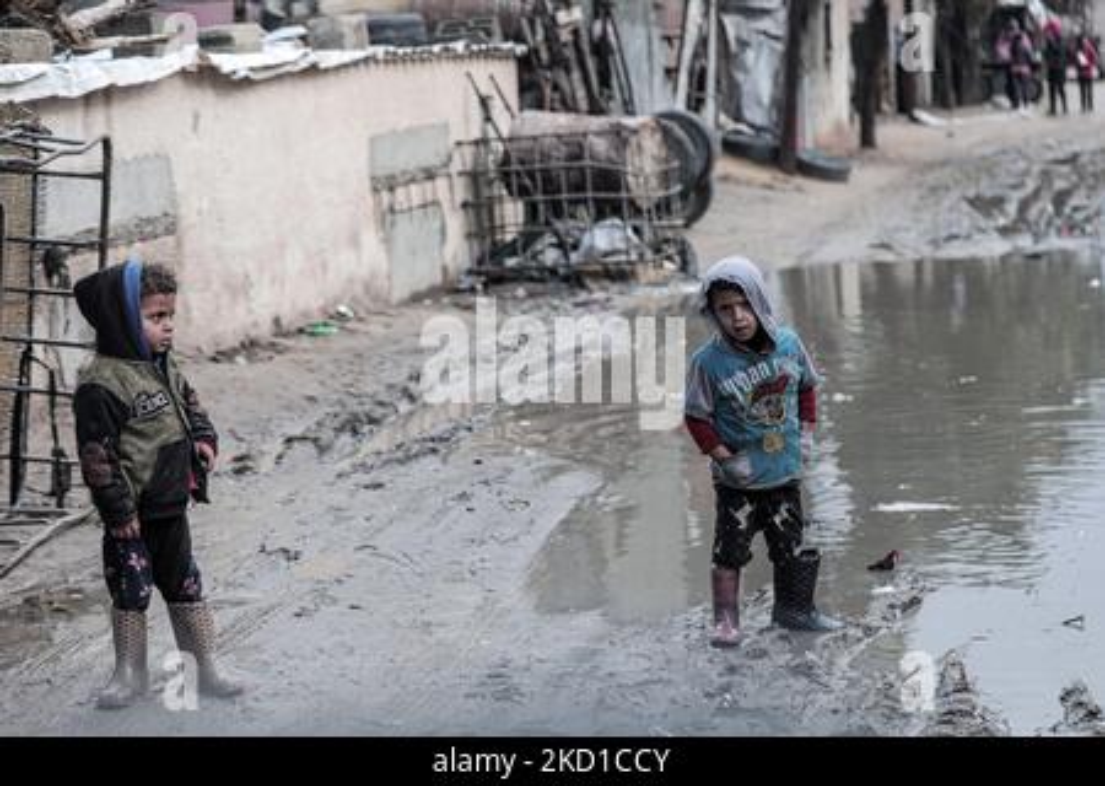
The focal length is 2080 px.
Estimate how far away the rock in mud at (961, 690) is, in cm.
610.5
